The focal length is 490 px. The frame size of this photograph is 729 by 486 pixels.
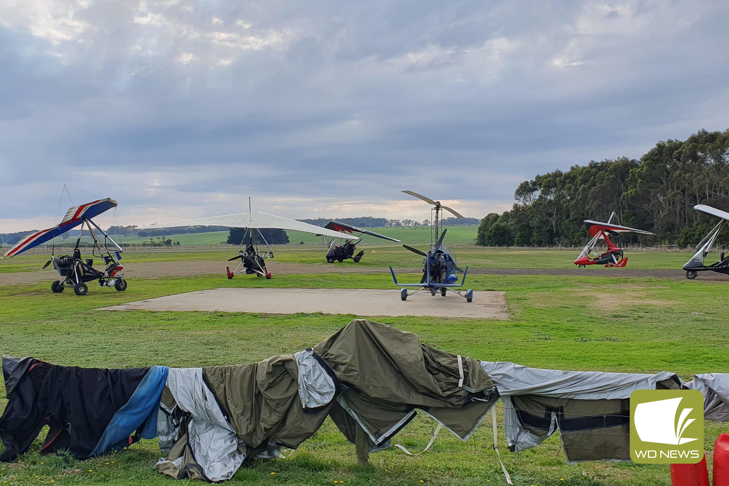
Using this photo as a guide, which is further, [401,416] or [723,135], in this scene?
[723,135]

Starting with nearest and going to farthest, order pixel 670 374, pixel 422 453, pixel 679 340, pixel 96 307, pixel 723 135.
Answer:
1. pixel 670 374
2. pixel 422 453
3. pixel 679 340
4. pixel 96 307
5. pixel 723 135

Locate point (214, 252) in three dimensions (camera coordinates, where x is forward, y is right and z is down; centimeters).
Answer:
(7631, -2324, 149)

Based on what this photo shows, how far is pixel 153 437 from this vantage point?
5078 millimetres

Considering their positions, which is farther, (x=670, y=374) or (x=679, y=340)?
(x=679, y=340)

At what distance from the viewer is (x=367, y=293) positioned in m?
20.8

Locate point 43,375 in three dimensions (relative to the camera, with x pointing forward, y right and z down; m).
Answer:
(5.05, -3.29, 1.35)

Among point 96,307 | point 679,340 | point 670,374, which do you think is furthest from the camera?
point 96,307

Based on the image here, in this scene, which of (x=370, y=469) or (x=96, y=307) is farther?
(x=96, y=307)

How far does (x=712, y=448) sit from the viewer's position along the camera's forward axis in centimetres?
529

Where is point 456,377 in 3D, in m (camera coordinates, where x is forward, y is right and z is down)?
(4.72, 0.88, 1.28)

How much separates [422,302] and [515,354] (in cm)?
861

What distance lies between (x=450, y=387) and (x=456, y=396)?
11 centimetres

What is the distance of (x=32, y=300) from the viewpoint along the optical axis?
19312mm

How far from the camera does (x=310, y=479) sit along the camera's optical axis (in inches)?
182

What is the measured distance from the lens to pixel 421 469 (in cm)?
486

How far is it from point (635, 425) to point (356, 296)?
1562 cm

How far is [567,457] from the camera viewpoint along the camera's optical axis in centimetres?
461

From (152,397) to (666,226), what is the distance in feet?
259

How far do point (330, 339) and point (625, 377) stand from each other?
2.75m

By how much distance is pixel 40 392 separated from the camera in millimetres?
5035

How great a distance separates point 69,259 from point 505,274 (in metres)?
23.3

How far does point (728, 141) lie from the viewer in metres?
63.6
